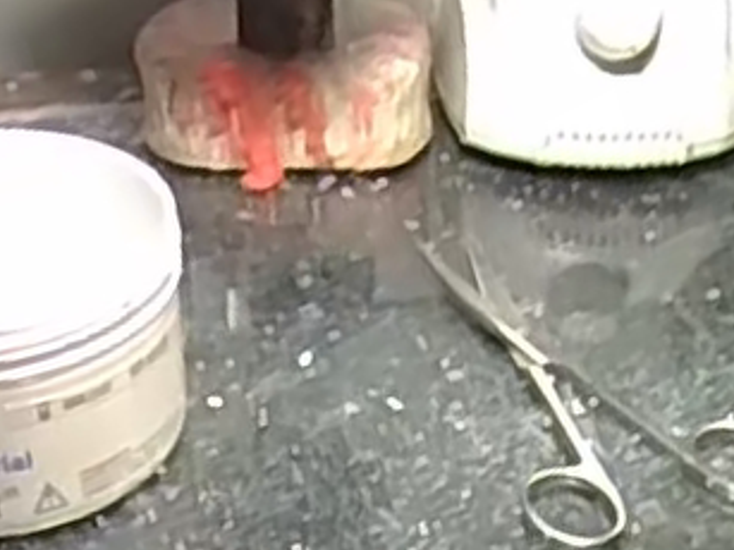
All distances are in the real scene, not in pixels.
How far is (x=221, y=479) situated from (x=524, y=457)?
77mm

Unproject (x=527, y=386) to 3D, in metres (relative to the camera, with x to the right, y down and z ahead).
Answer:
(0.044, 0.030, 0.410)

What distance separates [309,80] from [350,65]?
0.015 m

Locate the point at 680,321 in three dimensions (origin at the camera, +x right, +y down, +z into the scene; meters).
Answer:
(0.093, 0.014, 0.441)

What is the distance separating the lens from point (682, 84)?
497mm

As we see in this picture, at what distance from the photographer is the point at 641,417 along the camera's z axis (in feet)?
1.297

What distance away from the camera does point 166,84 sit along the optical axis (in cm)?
49.9

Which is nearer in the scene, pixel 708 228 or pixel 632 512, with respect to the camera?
pixel 632 512

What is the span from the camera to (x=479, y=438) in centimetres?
39.1

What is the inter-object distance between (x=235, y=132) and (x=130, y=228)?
0.144m

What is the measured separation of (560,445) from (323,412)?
0.207 feet

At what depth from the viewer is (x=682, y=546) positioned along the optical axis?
0.356 m

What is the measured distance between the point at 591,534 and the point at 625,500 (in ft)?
0.051

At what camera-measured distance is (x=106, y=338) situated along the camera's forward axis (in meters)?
0.338

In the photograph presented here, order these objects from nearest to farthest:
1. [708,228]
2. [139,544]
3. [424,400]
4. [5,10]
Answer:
[139,544]
[424,400]
[708,228]
[5,10]

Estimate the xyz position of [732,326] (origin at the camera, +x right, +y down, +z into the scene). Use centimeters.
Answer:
(10.8, 1.5, 43.9)

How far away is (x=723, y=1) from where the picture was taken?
0.504m

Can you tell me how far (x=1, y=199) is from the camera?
14.52 inches

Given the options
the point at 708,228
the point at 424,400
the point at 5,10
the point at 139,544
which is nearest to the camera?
the point at 139,544

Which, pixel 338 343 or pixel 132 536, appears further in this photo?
pixel 338 343

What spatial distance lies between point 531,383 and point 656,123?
130 mm

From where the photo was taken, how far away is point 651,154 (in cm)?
50.1

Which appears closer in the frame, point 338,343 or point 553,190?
point 338,343
